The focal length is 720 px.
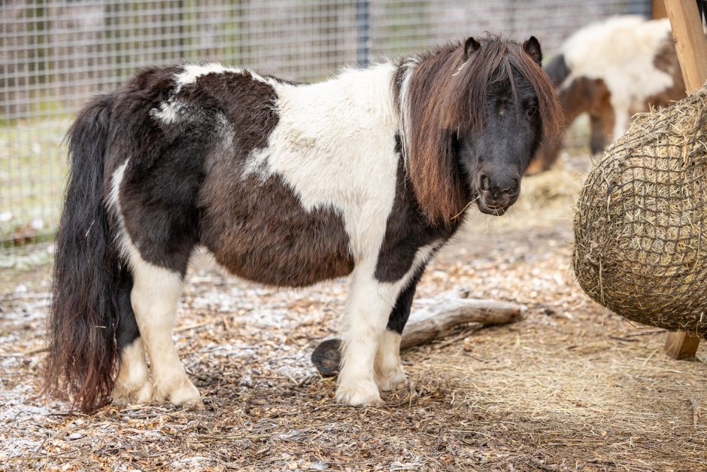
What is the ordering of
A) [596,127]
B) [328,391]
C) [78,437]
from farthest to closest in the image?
1. [596,127]
2. [328,391]
3. [78,437]

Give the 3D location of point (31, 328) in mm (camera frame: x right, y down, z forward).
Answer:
(-2327, 670, 5184)

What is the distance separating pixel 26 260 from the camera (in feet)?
21.9

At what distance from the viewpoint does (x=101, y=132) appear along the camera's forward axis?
371 centimetres

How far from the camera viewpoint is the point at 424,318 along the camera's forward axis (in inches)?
188

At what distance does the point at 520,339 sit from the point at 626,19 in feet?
14.8

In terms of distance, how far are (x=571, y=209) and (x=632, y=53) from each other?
4474 mm

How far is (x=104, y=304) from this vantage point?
12.2 feet

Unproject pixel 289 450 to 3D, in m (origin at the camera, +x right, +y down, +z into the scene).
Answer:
(-0.29, 0.96, 3.21)

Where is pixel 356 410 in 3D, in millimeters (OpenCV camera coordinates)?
(18, 911, 3738)

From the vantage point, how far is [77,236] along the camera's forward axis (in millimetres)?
3699

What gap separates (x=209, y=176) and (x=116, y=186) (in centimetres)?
47

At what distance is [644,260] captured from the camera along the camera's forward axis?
10.5 ft

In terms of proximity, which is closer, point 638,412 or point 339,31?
point 638,412

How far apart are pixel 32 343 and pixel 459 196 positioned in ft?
10.3

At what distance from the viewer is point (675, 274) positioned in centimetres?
317

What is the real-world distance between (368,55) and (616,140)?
5021mm

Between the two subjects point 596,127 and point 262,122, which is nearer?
point 262,122

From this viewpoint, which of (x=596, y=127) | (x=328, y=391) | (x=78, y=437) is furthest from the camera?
(x=596, y=127)

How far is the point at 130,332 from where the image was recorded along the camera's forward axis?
12.6 ft

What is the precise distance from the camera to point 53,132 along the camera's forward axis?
8.36 m

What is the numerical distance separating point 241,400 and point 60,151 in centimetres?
521
